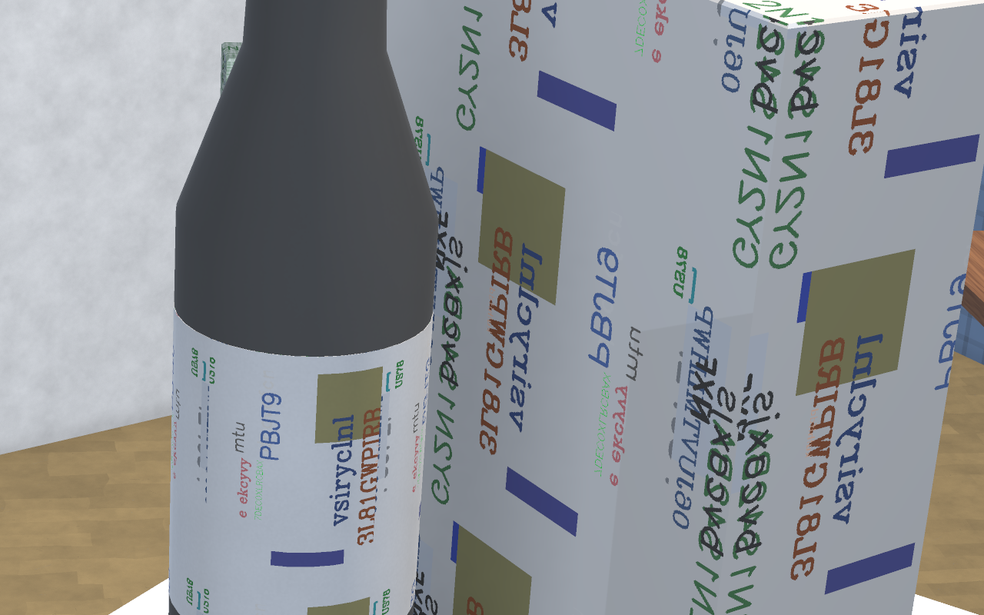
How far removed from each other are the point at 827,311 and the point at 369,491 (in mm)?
113

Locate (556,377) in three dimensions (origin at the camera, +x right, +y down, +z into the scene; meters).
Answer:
(0.015, 0.016, 0.525)

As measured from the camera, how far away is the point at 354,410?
0.502 meters

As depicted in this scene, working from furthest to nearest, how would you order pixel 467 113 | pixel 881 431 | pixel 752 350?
pixel 467 113 > pixel 881 431 > pixel 752 350

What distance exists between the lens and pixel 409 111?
0.557 metres

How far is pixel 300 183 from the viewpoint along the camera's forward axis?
484mm

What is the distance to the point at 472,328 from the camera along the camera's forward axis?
1.806 feet

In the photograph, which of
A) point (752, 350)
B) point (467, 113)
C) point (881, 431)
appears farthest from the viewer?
point (467, 113)

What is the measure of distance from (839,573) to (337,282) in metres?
0.134

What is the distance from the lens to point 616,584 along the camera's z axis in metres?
0.519

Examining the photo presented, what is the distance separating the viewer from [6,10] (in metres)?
3.457

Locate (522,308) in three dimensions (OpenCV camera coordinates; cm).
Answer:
(0.7, 0.0, 53.2)

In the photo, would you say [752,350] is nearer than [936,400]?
Yes

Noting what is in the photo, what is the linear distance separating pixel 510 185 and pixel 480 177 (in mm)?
12

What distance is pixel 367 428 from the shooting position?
19.90 inches

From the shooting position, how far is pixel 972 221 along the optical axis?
497 mm

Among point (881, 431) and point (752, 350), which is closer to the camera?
point (752, 350)

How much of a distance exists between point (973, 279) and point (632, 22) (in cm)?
49.3

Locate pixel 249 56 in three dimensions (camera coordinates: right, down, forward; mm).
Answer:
(-53, -55, 489)

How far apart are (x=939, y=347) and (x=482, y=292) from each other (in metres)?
0.111

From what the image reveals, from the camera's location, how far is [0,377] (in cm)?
367.7

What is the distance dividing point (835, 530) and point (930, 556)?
3.200m

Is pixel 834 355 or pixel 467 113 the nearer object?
pixel 834 355
